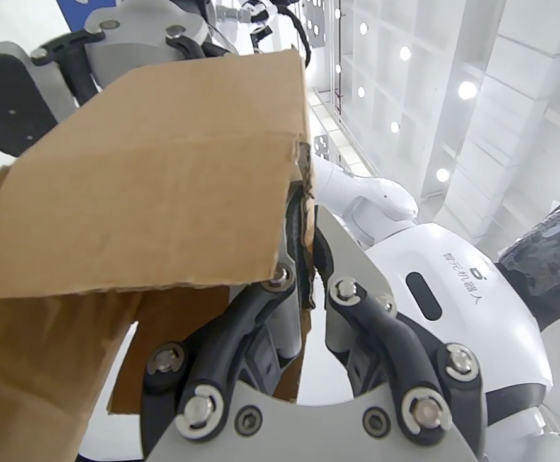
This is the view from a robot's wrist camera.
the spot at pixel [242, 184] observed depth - 0.068 metres
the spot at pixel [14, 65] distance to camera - 0.145 metres
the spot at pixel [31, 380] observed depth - 0.083 metres
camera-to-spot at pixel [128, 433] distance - 0.372 metres
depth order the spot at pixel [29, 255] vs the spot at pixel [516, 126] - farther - the spot at pixel [516, 126]
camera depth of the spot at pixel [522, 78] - 3.247 metres
